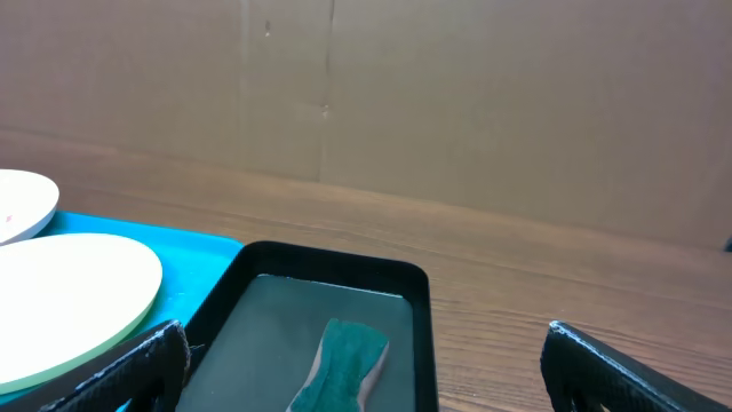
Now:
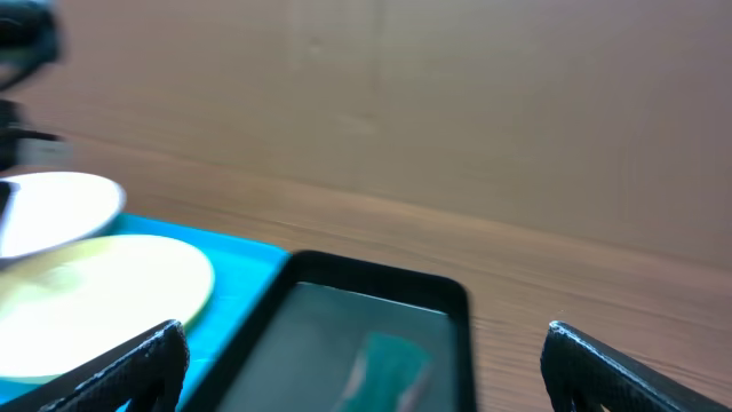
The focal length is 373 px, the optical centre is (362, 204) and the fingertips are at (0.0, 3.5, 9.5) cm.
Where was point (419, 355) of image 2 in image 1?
[379, 339]
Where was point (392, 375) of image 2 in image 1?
[353, 361]
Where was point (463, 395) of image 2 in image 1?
[425, 376]
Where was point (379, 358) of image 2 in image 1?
[339, 345]
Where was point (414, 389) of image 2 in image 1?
[374, 372]
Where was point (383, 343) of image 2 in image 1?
[343, 330]
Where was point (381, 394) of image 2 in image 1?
[341, 378]
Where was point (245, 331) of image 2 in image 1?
[199, 327]
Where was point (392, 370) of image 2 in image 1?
[353, 355]
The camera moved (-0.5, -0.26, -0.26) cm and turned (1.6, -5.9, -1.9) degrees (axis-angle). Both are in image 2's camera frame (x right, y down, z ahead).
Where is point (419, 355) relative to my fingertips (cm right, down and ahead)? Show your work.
Match in image 1: (379, 339)
Lens distortion: small
With the camera's turn undone = (379, 339) rotated by (-1.6, 5.9, 1.9) degrees = (413, 353)
Shift in x = 413 - 419 = -6 px, too small to triangulate
Depth by eye: about 29.8 cm
Right of the camera = (x - centre x) * depth / focal length = (419 - 362) * 29.8 / 373 = 4.6 cm
Down from the camera = (y - centre y) * depth / focal length = (355 - 204) * 29.8 / 373 = 12.1 cm
Offset = (right, down, depth) - fingertips = (4.6, 12.1, 29.8) - (0.0, 3.5, 9.5) = (4.6, 8.6, 20.3) cm
If I closed now, would that point be between the fingertips? no
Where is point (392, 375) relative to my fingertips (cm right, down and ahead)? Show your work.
Match in image 1: (353, 361)
Lens distortion: small
With the camera's turn undone = (353, 361) rotated by (-1.6, 5.9, 1.9) degrees = (386, 374)
Shift in x = 386 - 392 = -6 px, too small to triangulate
Depth by eye: about 27.7 cm
Right of the camera = (x - centre x) * depth / focal length = (392 - 362) * 27.7 / 373 = 2.2 cm
Down from the camera = (y - centre y) * depth / focal length = (375 - 204) * 27.7 / 373 = 12.7 cm
Offset = (right, down, depth) - fingertips = (2.2, 12.7, 27.7) - (0.0, 3.5, 9.5) = (2.2, 9.2, 18.2) cm
If I closed now, would that point be between the fingertips? no
